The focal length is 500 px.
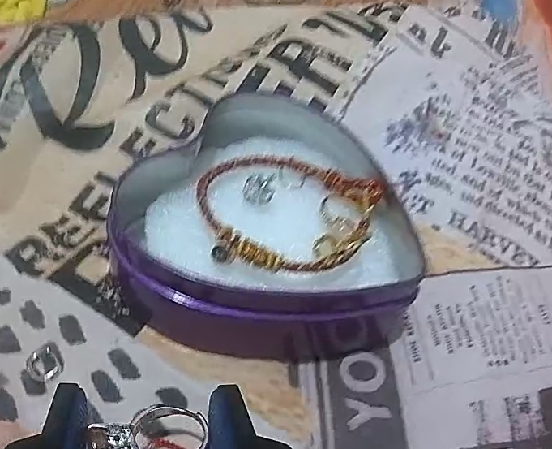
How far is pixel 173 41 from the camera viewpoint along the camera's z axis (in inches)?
11.87

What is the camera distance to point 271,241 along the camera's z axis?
0.163 metres

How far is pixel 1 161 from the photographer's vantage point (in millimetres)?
222

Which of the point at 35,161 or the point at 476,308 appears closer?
the point at 476,308

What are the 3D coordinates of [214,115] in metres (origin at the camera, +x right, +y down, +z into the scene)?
(-0.022, -0.041, 0.187)

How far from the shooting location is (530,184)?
0.232 m

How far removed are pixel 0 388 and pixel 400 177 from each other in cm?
18.4

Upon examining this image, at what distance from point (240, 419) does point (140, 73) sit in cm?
23.1

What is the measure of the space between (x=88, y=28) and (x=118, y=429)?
0.246 m

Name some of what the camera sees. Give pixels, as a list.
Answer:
- stone-set silver ring [156, 438]

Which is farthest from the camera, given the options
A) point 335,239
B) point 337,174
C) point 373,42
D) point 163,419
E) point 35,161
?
point 373,42

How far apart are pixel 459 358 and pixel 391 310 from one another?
0.124 ft

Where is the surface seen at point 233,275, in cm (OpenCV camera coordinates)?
(-1.3, 1.5, 14.7)

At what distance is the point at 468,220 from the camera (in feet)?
0.695

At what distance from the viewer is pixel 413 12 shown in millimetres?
348

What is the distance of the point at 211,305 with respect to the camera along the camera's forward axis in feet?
0.459

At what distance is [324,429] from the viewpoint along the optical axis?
0.145 meters

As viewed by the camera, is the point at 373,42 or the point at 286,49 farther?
the point at 373,42
